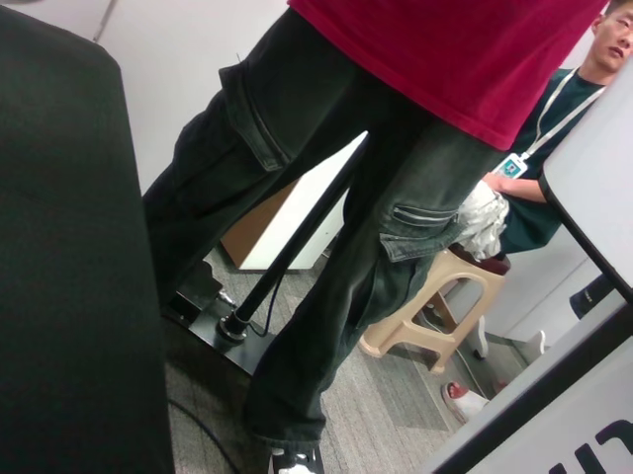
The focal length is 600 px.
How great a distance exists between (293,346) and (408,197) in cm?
34.8

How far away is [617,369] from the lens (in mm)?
382

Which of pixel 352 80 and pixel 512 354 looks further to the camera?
pixel 512 354

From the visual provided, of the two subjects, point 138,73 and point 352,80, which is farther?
point 138,73

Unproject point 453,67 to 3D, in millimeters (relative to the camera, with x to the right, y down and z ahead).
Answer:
(184, -222, 778)

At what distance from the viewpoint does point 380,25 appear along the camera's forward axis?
0.77 m

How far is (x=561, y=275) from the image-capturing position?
2.07 m

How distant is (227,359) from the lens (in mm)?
1275

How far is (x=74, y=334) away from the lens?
0.36 m

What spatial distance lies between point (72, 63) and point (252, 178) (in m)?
0.35

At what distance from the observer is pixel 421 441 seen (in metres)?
1.57

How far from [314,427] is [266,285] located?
0.30 meters

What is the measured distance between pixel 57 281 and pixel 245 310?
931 mm

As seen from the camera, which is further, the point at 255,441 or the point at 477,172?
the point at 255,441

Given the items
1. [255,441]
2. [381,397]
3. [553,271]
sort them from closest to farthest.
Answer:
[255,441], [381,397], [553,271]

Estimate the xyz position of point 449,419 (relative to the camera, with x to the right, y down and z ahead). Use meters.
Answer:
(0.395, 0.510, 1.720)

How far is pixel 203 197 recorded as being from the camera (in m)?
0.94

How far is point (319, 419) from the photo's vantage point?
1.14 metres

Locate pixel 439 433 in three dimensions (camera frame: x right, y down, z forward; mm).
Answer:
(350, 524, 1641)

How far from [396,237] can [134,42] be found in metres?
0.70

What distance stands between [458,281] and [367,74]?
4.273 feet

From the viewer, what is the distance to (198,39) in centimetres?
125.6

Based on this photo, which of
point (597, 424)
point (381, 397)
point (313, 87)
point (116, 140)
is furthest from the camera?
point (381, 397)
